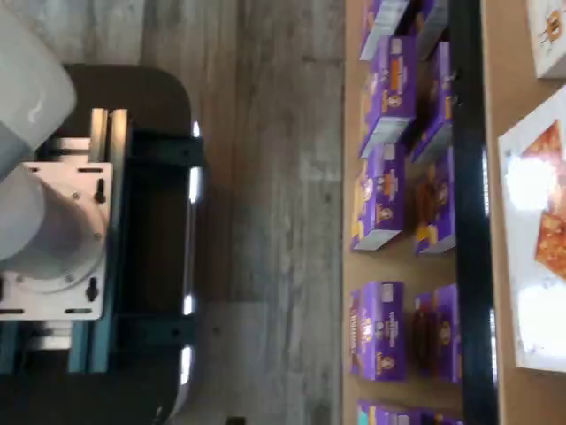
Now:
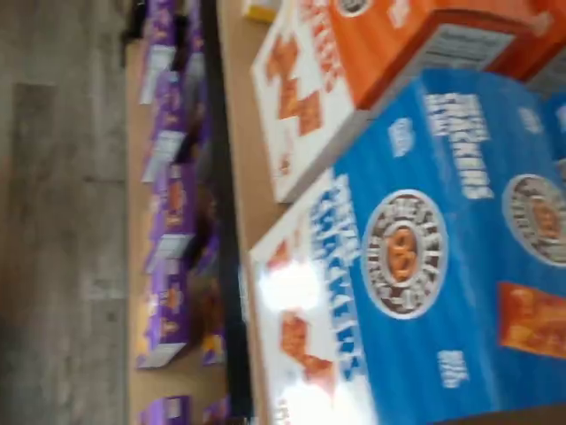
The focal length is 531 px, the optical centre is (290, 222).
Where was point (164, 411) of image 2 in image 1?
[378, 294]
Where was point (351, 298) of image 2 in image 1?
out of view
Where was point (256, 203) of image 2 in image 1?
[510, 78]
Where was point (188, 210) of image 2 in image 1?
[409, 90]
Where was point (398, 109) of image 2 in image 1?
out of view
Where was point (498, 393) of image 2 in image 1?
out of view
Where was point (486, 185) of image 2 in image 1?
out of view
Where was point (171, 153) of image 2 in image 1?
[391, 26]
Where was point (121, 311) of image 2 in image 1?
[337, 193]
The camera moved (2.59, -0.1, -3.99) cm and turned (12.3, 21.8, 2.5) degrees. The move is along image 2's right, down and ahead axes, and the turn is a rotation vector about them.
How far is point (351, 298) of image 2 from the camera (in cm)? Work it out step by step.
In image 1: out of view, so can't triangulate
Estimated depth ≈ 27.1 cm
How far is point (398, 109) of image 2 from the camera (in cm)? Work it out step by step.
In image 1: out of view, so can't triangulate
Estimated depth ≈ 24.8 cm
